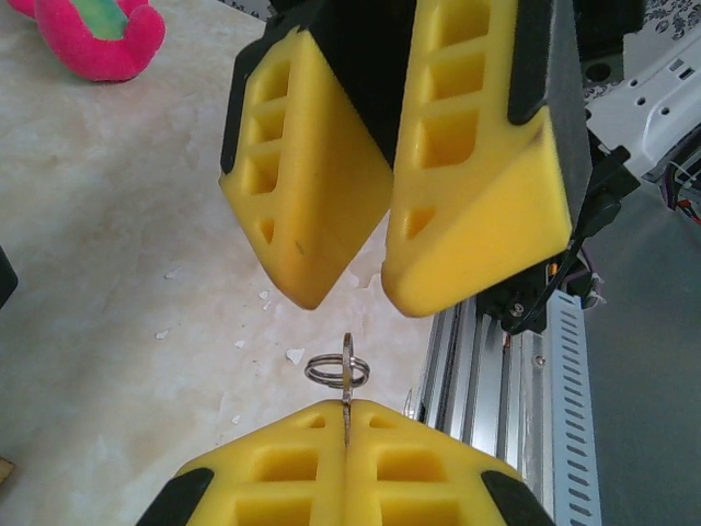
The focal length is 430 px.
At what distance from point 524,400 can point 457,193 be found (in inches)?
13.51

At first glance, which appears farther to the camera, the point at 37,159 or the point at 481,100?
the point at 37,159

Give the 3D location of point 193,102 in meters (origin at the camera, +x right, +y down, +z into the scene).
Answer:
(-0.163, -0.178, 0.465)

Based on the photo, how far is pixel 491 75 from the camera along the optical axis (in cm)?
7.2

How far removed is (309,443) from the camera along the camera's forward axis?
7.2cm

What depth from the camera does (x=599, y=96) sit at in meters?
0.343

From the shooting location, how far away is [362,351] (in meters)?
0.345

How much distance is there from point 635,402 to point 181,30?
0.655m

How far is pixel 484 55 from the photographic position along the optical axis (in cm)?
7.3

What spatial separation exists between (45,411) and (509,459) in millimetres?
321

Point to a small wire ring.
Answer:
[336, 369]

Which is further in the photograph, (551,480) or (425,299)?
(551,480)

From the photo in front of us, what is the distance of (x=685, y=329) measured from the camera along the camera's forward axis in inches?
18.82

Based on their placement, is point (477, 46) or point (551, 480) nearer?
point (477, 46)

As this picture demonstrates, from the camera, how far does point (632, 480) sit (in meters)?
0.346

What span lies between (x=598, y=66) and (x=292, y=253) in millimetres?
99

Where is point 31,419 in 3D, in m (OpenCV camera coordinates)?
(-0.186, 0.091, 0.254)

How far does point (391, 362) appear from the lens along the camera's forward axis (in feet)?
1.141
